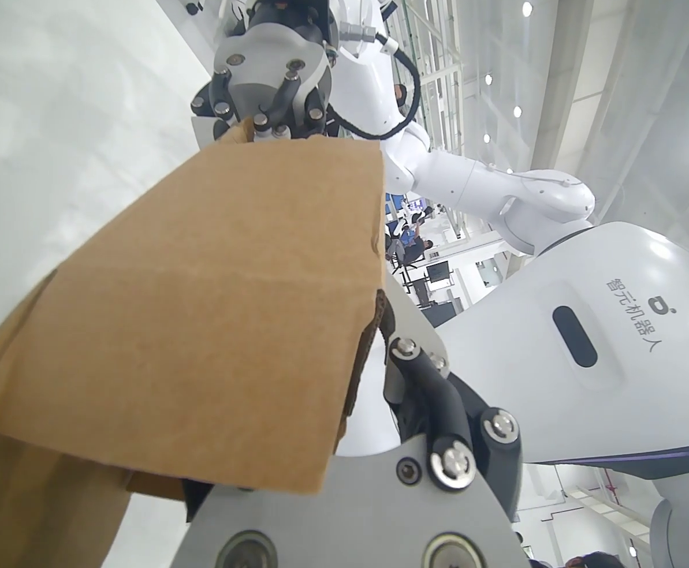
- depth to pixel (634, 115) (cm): 330.7
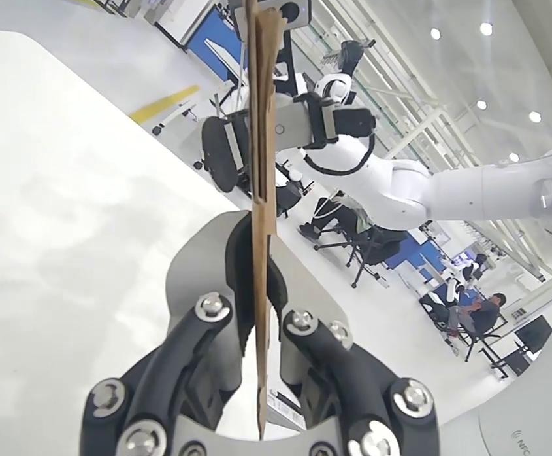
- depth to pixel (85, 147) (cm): 43.8
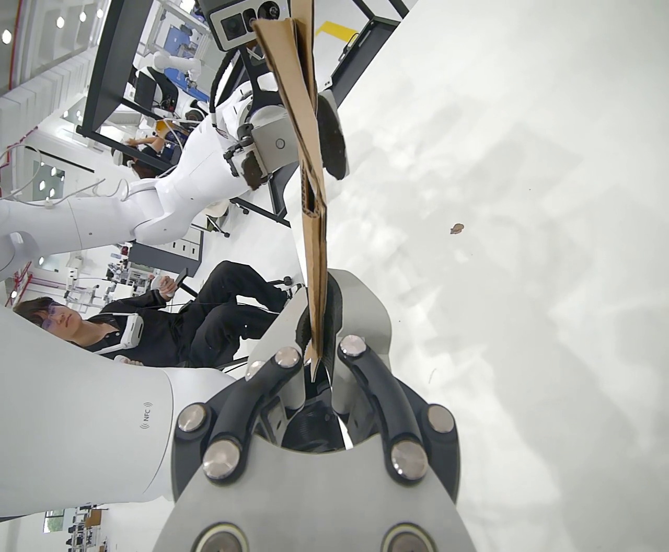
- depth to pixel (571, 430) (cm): 16.3
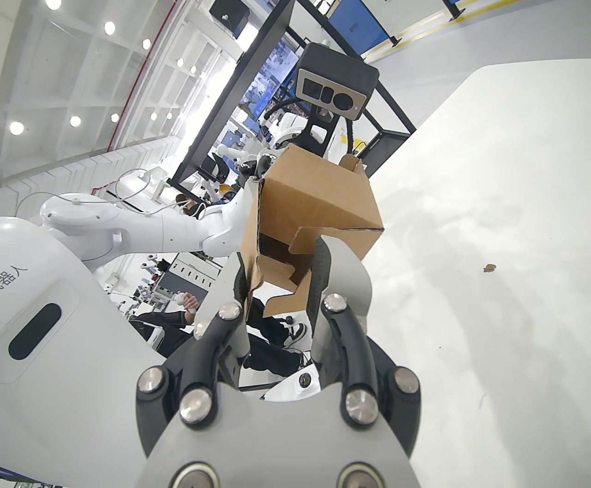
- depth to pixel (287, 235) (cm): 16.8
